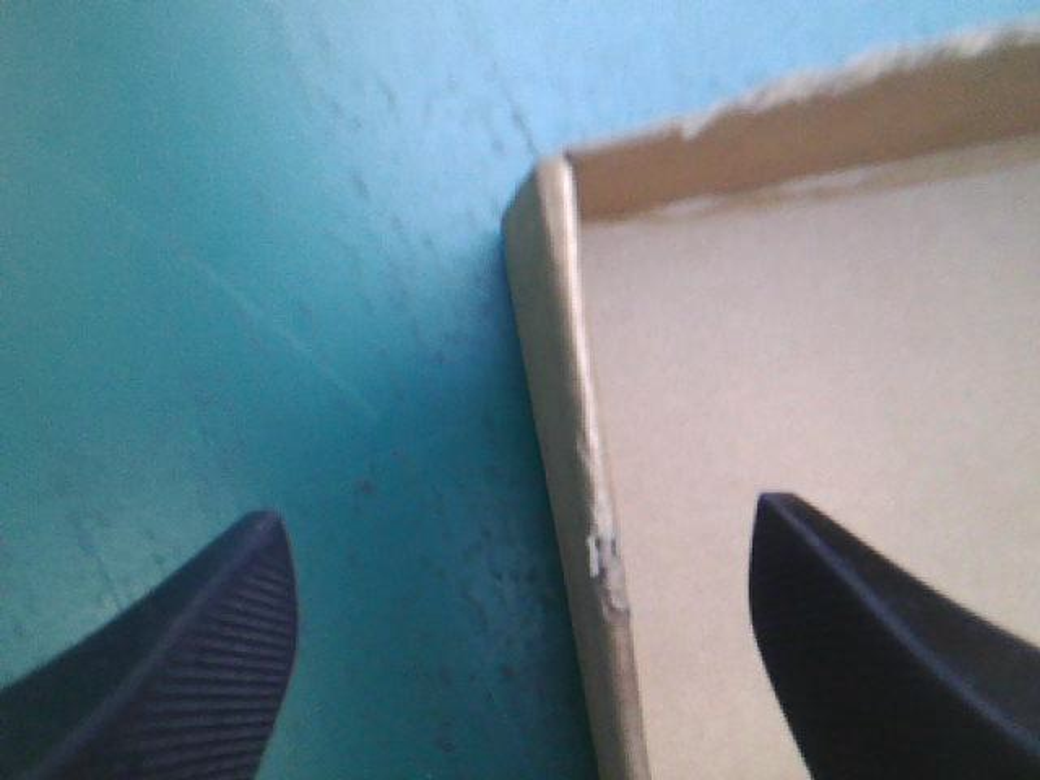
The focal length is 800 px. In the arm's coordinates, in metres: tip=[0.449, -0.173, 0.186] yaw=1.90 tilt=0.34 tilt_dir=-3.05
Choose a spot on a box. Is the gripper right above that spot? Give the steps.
Box: pixel (777, 291)
Going straight down, the gripper lands at: (487, 454)
Offset right in the picture ≈ 0.079 m
Offset up in the picture ≈ 0.043 m
Picture right, in the arm's axes = (cos(yaw), sin(yaw)) = (cos(1.90), sin(1.90)) = (-0.323, 0.946)
Picture up, in the arm's axes = (-sin(yaw), cos(yaw)) = (-0.946, -0.323)
Move = offset right × picture right + offset up × picture up = 0.079 × (-0.323, 0.946) + 0.043 × (-0.946, -0.323) = (-0.066, 0.061) m
New position = tip + move = (0.449, -0.173) + (-0.066, 0.061) = (0.383, -0.112) m
Distance to move = √((-0.066)² + 0.061²) = 0.090 m
Lined up (within 0.02 m)? 0.090 ≥ 0.02, so no
